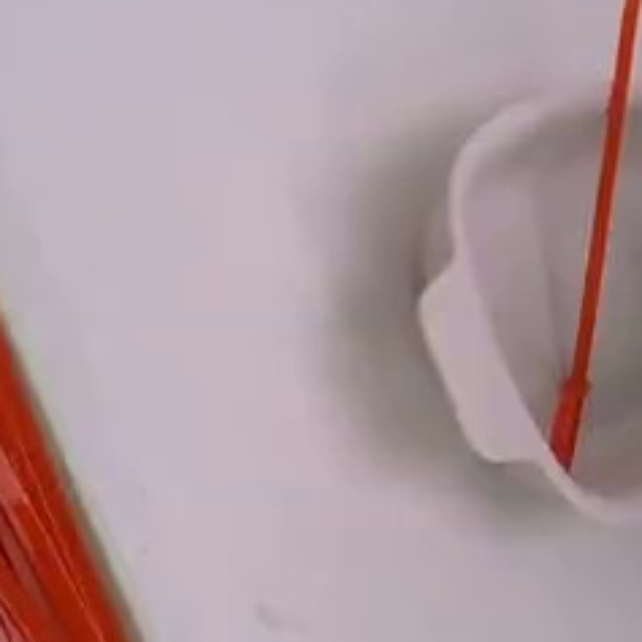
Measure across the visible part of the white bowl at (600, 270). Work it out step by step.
Real size ≈ 15.5 cm
Edges: (576, 94), (634, 516)
Size in pixels = √((634 − 576)² + (516 − 94)²) = 426 px
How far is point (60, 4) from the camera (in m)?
0.292
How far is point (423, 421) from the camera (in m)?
0.353
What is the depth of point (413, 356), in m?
0.355
